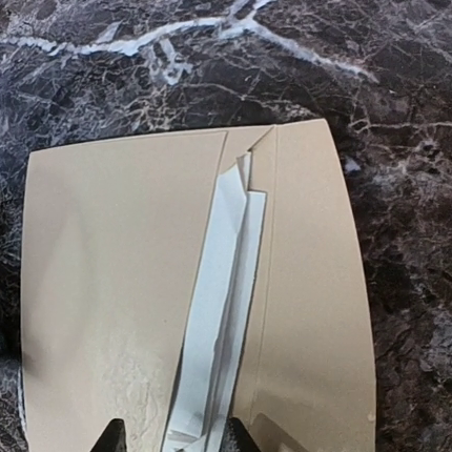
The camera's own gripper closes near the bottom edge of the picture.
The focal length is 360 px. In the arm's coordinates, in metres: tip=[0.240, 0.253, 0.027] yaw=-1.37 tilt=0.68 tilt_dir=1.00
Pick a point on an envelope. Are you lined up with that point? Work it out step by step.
Envelope: pixel (116, 208)
Spot straight below the gripper: (195, 416)
Offset right in the picture ≈ -0.032 m
Offset up in the picture ≈ 0.068 m
Picture right, in the arm's axes = (cos(yaw), sin(yaw)) = (cos(-1.37), sin(-1.37)) = (0.199, -0.980)
Picture up, in the arm's axes = (-sin(yaw), cos(yaw)) = (0.980, 0.199)
Move = offset right * picture right + offset up * picture up = -0.032 * (0.199, -0.980) + 0.068 * (0.980, 0.199) = (0.060, 0.045) m
Goal = tip + move = (0.240, 0.253) + (0.060, 0.045) = (0.300, 0.298) m
Length of the move = sqrt(0.060^2 + 0.045^2) = 0.075 m
Lined up (within 0.02 m)? 0.075 >= 0.02, so no
